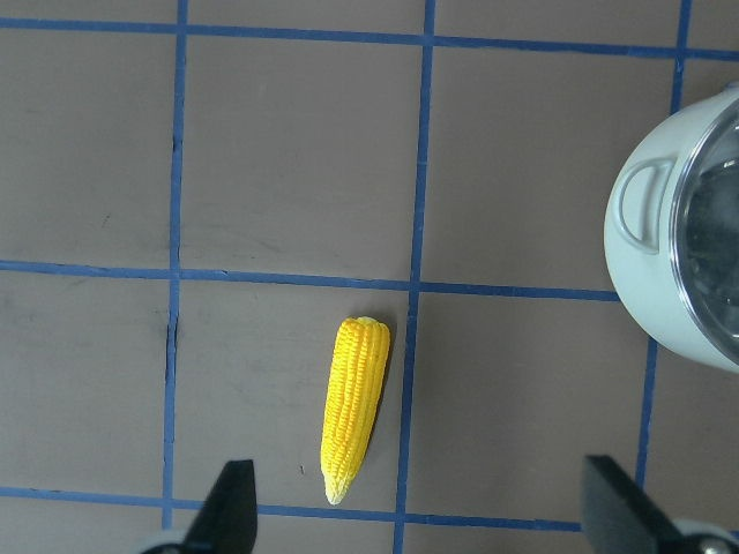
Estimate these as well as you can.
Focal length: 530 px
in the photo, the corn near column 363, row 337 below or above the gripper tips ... above
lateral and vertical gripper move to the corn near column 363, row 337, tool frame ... left 2.1 cm, down 3.1 cm
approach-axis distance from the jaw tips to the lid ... 33.5 cm
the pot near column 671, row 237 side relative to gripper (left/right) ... right
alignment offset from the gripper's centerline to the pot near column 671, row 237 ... right 20.5 cm, up 6.3 cm
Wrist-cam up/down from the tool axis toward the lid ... up
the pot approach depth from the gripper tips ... 23.5 cm
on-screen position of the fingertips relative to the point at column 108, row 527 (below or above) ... above
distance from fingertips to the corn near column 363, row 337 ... 33.0 cm
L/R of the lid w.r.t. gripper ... right
